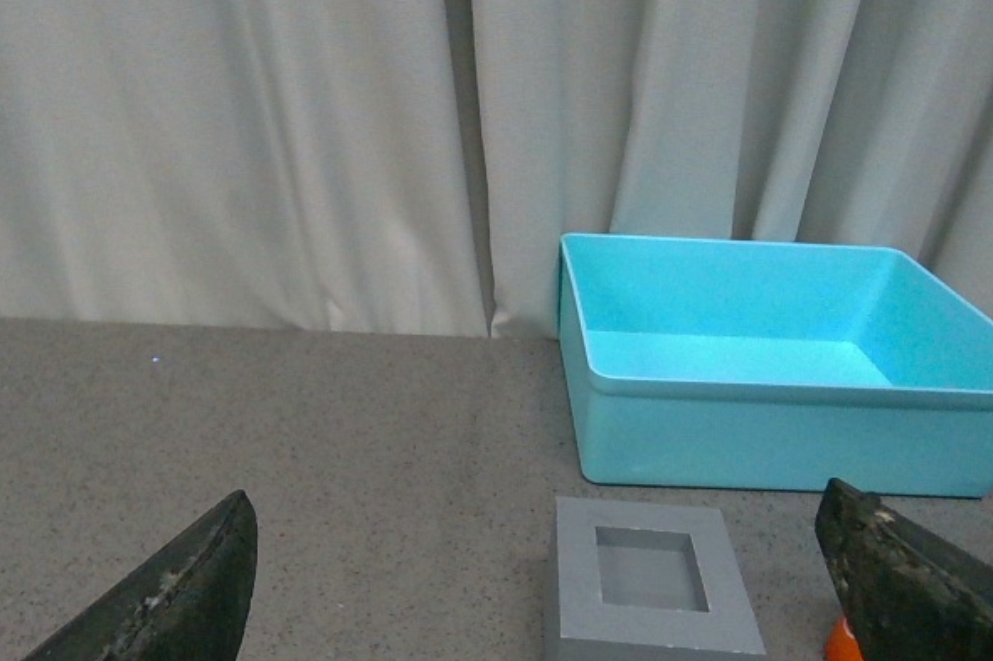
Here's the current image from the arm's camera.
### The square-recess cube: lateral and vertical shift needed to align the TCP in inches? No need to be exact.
3 in right, 7 in down.

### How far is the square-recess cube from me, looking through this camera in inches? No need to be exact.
Around 12 in.

